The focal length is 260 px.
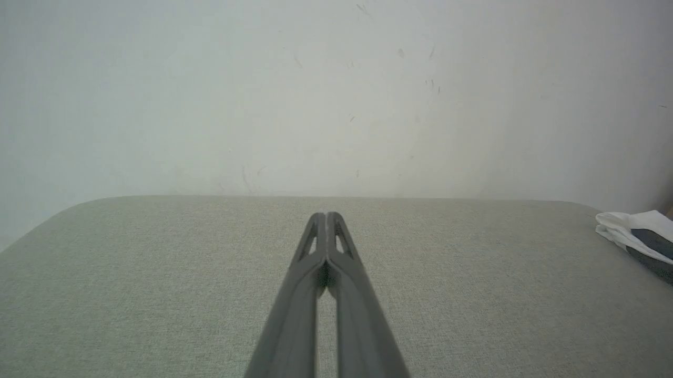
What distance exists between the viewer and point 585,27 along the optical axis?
518mm

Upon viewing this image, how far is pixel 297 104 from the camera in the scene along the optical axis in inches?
20.66

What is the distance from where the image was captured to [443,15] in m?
0.48

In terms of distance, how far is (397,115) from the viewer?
1.838 feet

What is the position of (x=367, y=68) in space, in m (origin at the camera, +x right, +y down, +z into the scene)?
(0.063, -0.224, 0.508)

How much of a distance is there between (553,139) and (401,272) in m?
0.64

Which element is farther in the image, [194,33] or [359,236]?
[194,33]

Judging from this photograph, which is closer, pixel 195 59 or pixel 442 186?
pixel 195 59

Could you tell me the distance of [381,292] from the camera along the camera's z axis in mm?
262

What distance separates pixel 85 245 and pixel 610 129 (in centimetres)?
113.0

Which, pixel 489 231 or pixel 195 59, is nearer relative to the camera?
pixel 489 231

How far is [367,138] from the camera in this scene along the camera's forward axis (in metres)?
0.58

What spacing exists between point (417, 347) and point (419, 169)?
1.531 feet

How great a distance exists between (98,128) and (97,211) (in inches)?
8.41

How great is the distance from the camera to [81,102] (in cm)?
47.6

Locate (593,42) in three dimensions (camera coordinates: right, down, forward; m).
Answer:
(0.574, -0.311, 0.535)

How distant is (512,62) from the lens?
53.5 centimetres
